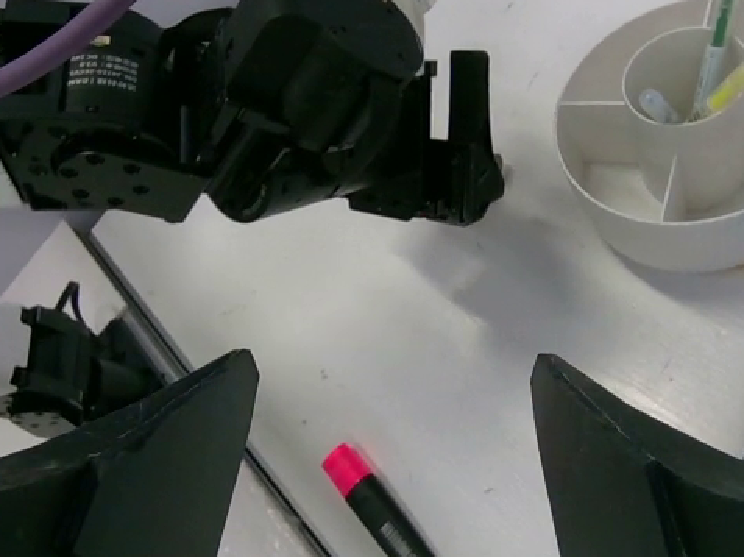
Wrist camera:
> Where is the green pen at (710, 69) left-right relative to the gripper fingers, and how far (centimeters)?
Right: 15.9 cm.
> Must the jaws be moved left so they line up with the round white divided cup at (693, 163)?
No.
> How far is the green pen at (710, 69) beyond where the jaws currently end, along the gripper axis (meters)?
~0.211 m.
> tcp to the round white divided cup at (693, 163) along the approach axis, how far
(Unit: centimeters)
~18.3 cm.
